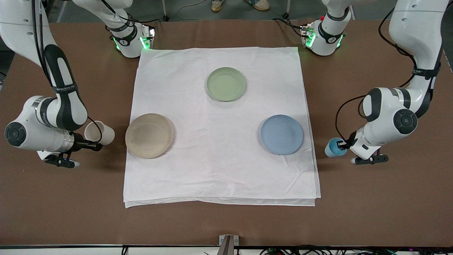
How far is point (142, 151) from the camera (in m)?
1.089
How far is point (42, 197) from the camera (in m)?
1.037
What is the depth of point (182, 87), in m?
1.212
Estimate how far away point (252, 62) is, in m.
1.260
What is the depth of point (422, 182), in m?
1.025
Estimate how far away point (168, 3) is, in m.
2.476
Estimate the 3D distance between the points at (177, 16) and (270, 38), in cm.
149.2
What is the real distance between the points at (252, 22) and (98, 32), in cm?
90.1
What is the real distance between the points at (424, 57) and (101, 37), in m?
1.495
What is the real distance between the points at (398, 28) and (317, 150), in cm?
58.7
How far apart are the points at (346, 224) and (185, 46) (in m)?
1.182
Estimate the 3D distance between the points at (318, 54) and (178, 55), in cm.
75.9
